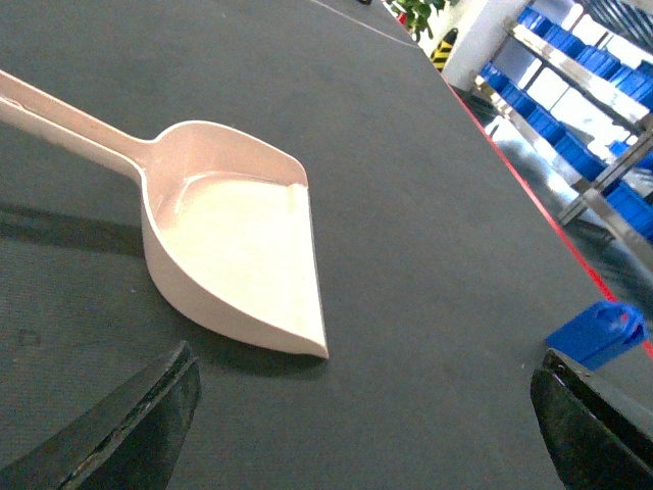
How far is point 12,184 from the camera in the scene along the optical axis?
0.312 metres

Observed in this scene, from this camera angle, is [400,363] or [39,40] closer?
[400,363]

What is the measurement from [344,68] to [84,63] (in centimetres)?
55.5

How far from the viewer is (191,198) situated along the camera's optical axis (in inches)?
15.14

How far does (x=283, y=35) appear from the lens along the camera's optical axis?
85.9 centimetres

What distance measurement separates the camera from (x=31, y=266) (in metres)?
0.277

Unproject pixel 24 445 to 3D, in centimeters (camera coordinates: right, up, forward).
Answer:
(-16.3, -10.1, 21.4)

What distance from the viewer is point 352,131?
0.684 metres

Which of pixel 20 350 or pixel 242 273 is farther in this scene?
pixel 242 273

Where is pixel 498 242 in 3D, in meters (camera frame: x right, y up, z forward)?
(0.259, 0.018, 0.651)

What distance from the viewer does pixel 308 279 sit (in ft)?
1.259

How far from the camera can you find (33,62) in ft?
1.395

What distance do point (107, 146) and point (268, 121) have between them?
0.989 feet

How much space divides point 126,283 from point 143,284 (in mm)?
12

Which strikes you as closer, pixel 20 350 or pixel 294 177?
pixel 20 350

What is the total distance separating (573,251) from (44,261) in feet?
2.698

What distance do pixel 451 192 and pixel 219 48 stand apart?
0.451 metres

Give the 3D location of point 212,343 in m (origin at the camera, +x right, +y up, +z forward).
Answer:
(-0.090, -0.066, 0.300)

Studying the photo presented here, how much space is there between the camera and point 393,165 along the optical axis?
0.665 meters

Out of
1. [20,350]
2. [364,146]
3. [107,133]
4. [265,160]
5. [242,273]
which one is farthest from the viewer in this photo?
[364,146]

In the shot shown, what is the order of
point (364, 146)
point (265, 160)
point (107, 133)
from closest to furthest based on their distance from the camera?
point (107, 133)
point (265, 160)
point (364, 146)

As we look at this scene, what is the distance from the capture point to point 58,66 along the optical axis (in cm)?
43.9

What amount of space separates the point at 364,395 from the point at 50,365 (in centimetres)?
21.9
